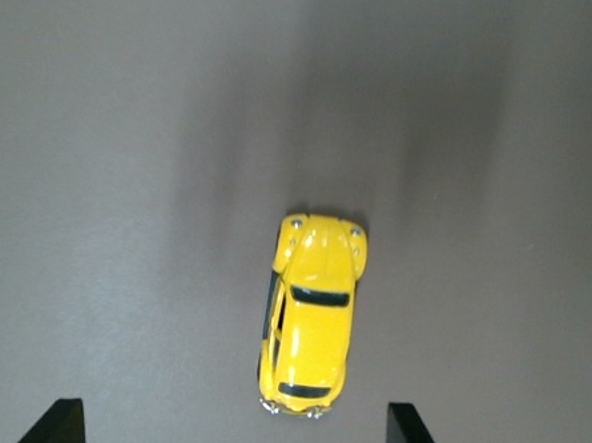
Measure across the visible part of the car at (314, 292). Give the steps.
Real size ≈ 10.4 cm
Edge pixels: (292, 412), (328, 216)
Apparent size = √((328 - 292)² + (412 - 216)²) = 199 px
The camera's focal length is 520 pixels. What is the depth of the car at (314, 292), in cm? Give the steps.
Distance from the camera = focal length · real size / apparent size = 520 · 10.4 / 199 = 27.2 cm
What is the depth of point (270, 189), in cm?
27.8
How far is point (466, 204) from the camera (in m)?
0.285
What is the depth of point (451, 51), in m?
0.274
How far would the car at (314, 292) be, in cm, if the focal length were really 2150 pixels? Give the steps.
Distance from the camera = focal length · real size / apparent size = 2150 · 10.4 / 199 = 112.4 cm
